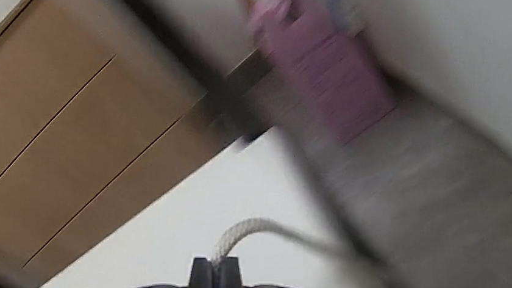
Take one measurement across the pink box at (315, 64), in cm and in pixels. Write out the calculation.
Real size: about 13.1 cm
Edges: (291, 85), (349, 35)
Size in pixels = sqrt((349 - 291)^2 + (85 - 35)^2) = 77 px
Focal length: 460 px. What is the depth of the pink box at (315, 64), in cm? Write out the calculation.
Depth = focal length * real size / size in pixels = 460 * 13.1 / 77 = 78.3 cm
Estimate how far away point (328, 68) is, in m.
0.749
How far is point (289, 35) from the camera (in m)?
0.704
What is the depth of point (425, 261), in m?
0.602
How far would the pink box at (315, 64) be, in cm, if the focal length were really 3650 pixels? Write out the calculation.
Depth = focal length * real size / size in pixels = 3650 * 13.1 / 77 = 621.0 cm
